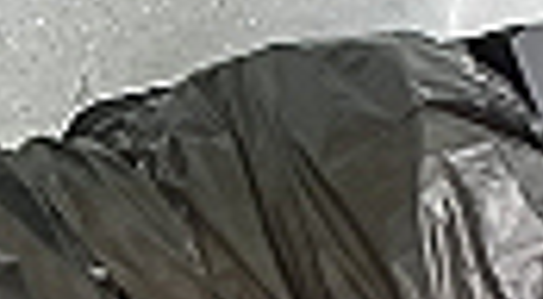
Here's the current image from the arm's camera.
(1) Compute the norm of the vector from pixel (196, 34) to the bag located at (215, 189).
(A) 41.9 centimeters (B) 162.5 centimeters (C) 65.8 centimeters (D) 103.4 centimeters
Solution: C
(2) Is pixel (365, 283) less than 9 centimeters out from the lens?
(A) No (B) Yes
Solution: A
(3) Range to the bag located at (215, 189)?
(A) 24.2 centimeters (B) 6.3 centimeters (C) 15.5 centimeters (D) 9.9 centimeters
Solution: C
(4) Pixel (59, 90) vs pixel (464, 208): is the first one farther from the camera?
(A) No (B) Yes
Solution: B
